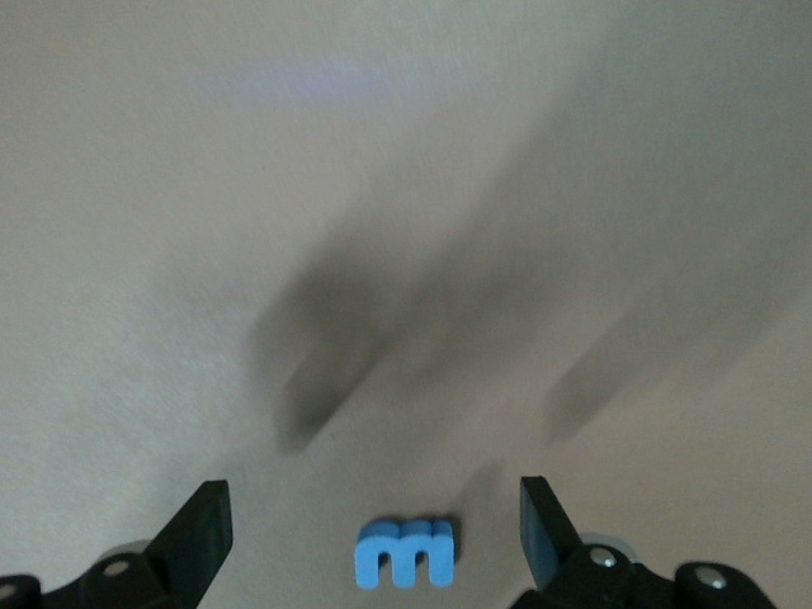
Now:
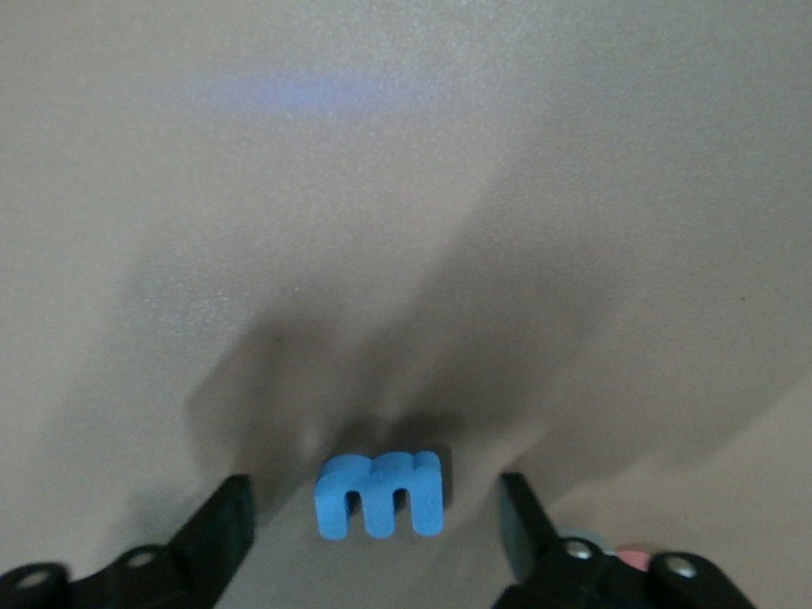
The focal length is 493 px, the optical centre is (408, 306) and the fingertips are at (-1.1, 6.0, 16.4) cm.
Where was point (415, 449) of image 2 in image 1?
[434, 519]
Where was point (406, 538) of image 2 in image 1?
[424, 589]
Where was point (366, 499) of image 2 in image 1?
[394, 557]
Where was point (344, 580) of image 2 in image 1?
out of view
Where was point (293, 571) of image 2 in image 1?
out of view
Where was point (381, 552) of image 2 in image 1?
[403, 598]
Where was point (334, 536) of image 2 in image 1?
[367, 585]
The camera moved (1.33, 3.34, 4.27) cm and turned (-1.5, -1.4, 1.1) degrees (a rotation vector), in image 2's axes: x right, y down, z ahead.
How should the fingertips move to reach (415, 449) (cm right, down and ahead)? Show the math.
In image 1: (434, 519)
Lens distortion: small
With the camera's turn undone = (434, 519) rotated by (1.5, 1.4, -1.1) degrees = (450, 504)
Disparity in y = 504 - 449 = 55 px
Pixels from centre = 504 - 306 = 198 px
Depth = (focal length * move down - pixels from centre * move ahead) / disparity = (493 * 3.34 - 198 * 4.27) / 55 = (1646.62 - 845.46) / 55 = 801.16 / 55 = 14.6 cm
Right of the camera = (x - centre x) * depth / focal length = (415 - 408) * 14.6 / 493 = 0.2 cm
Down from the camera = (y - centre y) * depth / focal length = (449 - 306) * 14.6 / 493 = 4.2 cm
From the fingertips = (right, down, depth) - fingertips = (0.2, 4.2, 14.6) - (-1.1, 6.0, 16.4) = (1.3, -1.8, -1.8) cm
Between the fingers? no
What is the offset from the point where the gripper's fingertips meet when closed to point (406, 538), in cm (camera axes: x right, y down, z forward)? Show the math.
In image 1: (424, 589)
Lens distortion: small
With the camera's turn undone = (424, 589) rotated by (1.5, 1.4, -1.1) degrees = (441, 572)
Disparity in x = 441 - 406 = 35 px
Pixels from centre = 441 - 408 = 33 px
Depth = (focal length * move right - pixels from centre * move ahead) / disparity = (493 * 1.33 - 33 * 4.27) / 35 = (655.69 - 140.91) / 35 = 514.78 / 35 = 14.7 cm
Right of the camera = (x - centre x) * depth / focal length = (406 - 408) * 14.7 / 493 = -0.1 cm
Down from the camera = (y - centre y) * depth / focal length = (538 - 306) * 14.7 / 493 = 6.9 cm
From the fingertips = (right, down, depth) - fingertips = (-0.1, 6.9, 14.7) - (-1.1, 6.0, 16.4) = (1.0, 0.9, -1.7) cm
Between the fingers? yes
